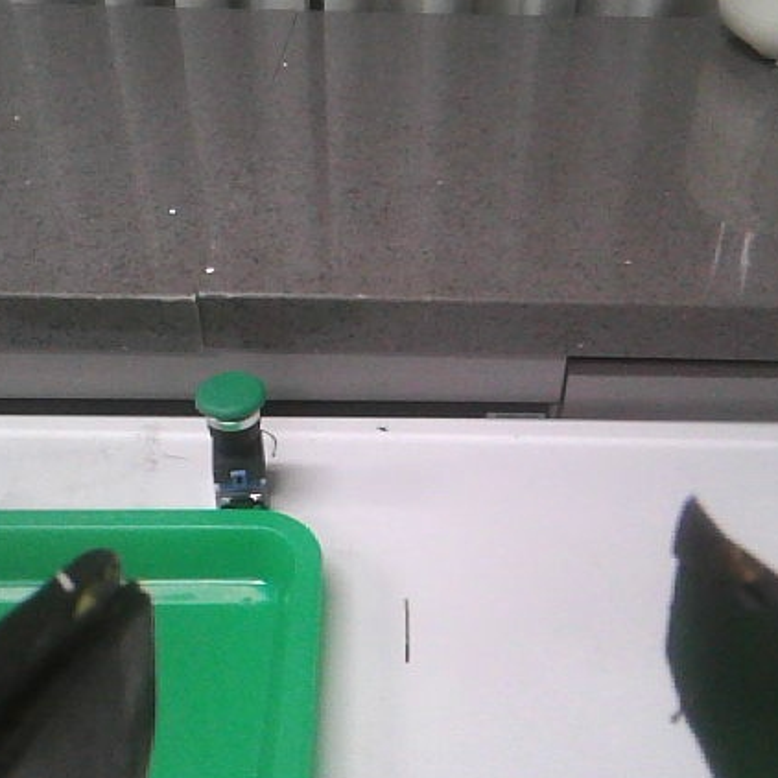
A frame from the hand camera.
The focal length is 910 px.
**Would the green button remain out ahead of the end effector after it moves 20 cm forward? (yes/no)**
yes

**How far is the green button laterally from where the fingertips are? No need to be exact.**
9 cm left

